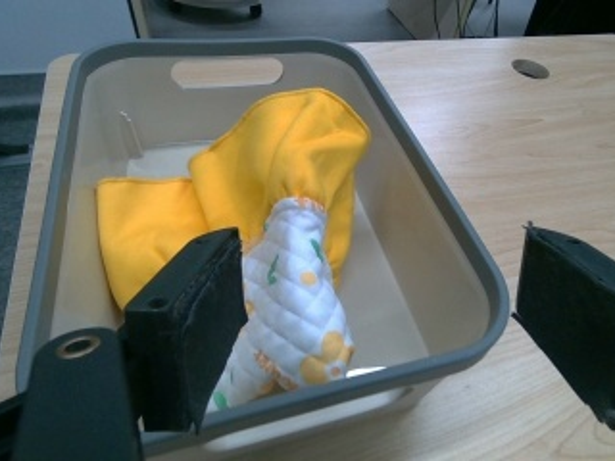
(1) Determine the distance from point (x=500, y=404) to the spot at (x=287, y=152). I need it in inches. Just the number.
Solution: 7.5
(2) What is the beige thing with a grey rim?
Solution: It is an open plastic bin.
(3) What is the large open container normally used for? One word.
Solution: Storage
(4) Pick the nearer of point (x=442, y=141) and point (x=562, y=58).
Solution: point (x=442, y=141)
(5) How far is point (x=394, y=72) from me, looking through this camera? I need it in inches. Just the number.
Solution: 18.8
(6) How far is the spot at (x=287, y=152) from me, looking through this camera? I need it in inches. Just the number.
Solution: 8.4
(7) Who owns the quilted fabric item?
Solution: I can't tell from the photo who owns it.
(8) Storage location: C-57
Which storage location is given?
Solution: The storage location given is C-57.
